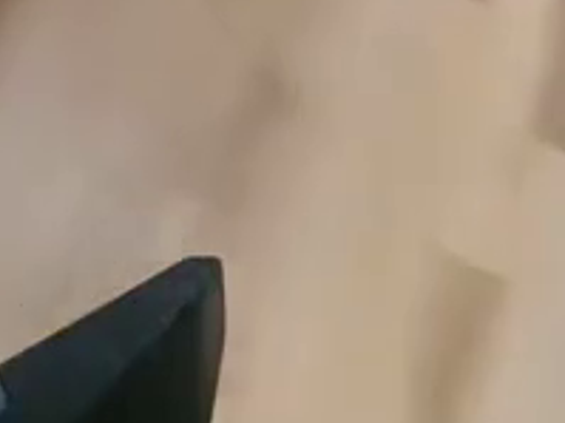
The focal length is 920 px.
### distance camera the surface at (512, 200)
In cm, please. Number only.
39

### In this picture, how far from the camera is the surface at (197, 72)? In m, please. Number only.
0.36

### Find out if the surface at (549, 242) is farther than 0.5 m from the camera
No.

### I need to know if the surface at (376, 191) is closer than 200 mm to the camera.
No.

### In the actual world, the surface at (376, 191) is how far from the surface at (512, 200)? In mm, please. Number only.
66

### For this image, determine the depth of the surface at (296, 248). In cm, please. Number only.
35

